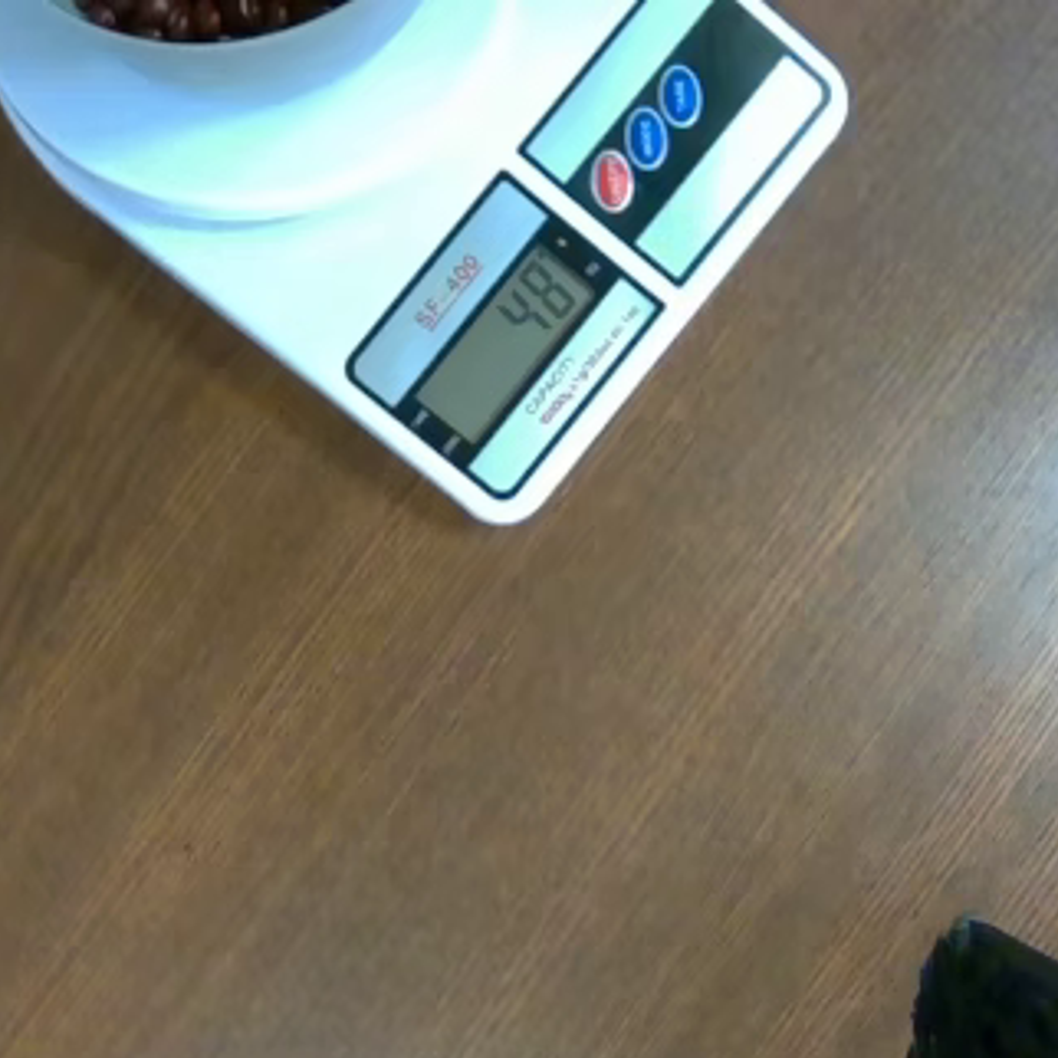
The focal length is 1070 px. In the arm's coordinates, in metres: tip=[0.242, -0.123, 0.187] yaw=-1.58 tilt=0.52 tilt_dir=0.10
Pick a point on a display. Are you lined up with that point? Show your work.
Display: pixel (543, 300)
Spot straight below the gripper: (477, 763)
Gap right in the picture ≈ 0.018 m
Gap up in the picture ≈ 0.123 m
Picture right, in the arm's axes = (cos(yaw), sin(yaw)) = (cos(-1.58), sin(-1.58)) = (-0.009, -1.000)
Picture up, in the arm's axes = (-sin(yaw), cos(yaw)) = (1.000, -0.009)
Move = gap right × picture right + gap up × picture up = 0.018 × (-0.009, -1.000) + 0.123 × (1.000, -0.009) = (0.123, -0.019) m
Target = tip + move = (0.242, -0.123) + (0.123, -0.019) = (0.365, -0.142) m
Distance to move = √(0.123² + (-0.019)²) = 0.124 m
Lined up (within 0.02 m)? 0.124 ≥ 0.02, so no
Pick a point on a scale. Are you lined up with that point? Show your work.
Scale: pixel (461, 225)
Spot straight below the gripper: (477, 763)
Gap right in the picture ≈ -0.004 m
Gap up in the picture ≈ 0.142 m
Picture right, in the arm's axes = (cos(yaw), sin(yaw)) = (cos(-1.58), sin(-1.58)) = (-0.009, -1.000)
Picture up, in the arm's axes = (-sin(yaw), cos(yaw)) = (1.000, -0.009)
Move = gap right × picture right + gap up × picture up = -0.004 × (-0.009, -1.000) + 0.142 × (1.000, -0.009) = (0.142, 0.003) m
Target = tip + move = (0.242, -0.123) + (0.142, 0.003) = (0.384, -0.120) m
Distance to move = √(0.142² + 0.003²) = 0.142 m
Lined up (within 0.02 m)? 0.142 ≥ 0.02, so no
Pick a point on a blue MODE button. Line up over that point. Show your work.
Blue MODE button: pixel (681, 83)
Spot straight below the gripper: (477, 763)
Gap right in the picture ≈ 0.053 m
Gap up in the picture ≈ 0.180 m
Picture right, in the arm's axes = (cos(yaw), sin(yaw)) = (cos(-1.58), sin(-1.58)) = (-0.009, -1.000)
Picture up, in the arm's axes = (-sin(yaw), cos(yaw)) = (1.000, -0.009)
Move = gap right × picture right + gap up × picture up = 0.053 × (-0.009, -1.000) + 0.180 × (1.000, -0.009) = (0.180, -0.055) m
Target = tip + move = (0.242, -0.123) + (0.180, -0.055) = (0.422, -0.178) m
Distance to move = √(0.180² + (-0.055)²) = 0.188 m
Lined up before moving (within 0.02 m)? 0.188 ≥ 0.02, so no
